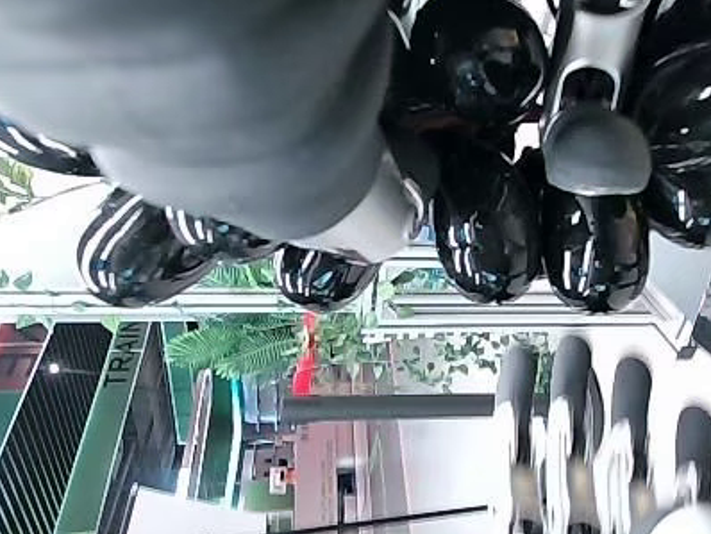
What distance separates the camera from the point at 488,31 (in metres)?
0.093

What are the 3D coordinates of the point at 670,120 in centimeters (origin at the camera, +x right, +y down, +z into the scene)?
(5.4, -2.5, 9.3)

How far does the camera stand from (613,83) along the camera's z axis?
9.5 centimetres

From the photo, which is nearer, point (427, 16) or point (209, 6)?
point (209, 6)

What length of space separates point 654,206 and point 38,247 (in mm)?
955

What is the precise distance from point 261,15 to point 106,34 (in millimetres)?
13

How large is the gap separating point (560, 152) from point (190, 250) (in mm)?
65

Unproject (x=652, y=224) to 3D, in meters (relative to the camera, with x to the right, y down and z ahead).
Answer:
(0.063, -0.009, 0.115)

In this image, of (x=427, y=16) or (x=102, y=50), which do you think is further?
(x=427, y=16)

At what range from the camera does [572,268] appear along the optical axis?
11.0 centimetres

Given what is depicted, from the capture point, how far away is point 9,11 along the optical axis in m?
0.048

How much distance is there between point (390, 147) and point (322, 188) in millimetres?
24

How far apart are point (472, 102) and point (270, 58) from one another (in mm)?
50

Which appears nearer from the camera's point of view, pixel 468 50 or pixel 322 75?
pixel 322 75

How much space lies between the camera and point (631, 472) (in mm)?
212

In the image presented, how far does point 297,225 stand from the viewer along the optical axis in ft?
0.250

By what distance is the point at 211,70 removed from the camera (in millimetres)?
54

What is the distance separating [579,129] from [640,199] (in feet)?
0.104

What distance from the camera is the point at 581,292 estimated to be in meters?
0.112

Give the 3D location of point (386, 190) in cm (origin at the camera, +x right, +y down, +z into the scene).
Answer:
(0.5, -1.2, 8.6)

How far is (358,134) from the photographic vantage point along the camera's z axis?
7.0 cm
